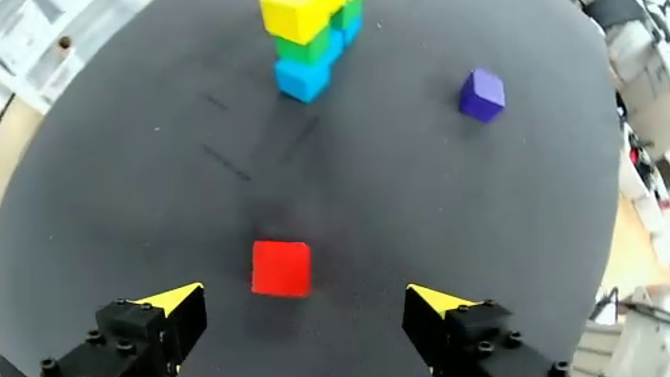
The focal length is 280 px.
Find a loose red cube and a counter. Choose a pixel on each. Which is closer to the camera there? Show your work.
Loose red cube: at (282, 267), depth ≈ 14.8 cm
Counter: at (134, 208), depth ≈ 19.9 cm
Comparison: 14.8 < 19.9
Answer: loose red cube
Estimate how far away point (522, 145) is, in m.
0.185
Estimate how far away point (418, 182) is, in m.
0.185
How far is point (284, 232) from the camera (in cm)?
18.4
